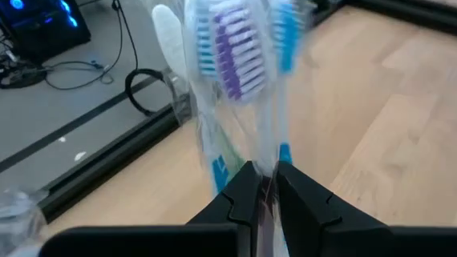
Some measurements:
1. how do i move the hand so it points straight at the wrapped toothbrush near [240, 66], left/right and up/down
left: 0.011 m; up: 0.043 m
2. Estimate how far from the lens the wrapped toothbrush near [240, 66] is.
0.095 m
